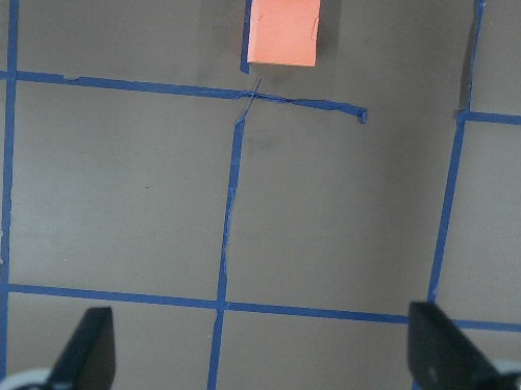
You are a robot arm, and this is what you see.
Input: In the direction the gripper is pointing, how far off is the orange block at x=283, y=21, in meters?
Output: About 0.296m
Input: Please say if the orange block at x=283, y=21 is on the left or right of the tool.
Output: Right
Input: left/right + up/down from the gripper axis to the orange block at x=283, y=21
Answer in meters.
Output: 0.042m to the right, 0.138m up
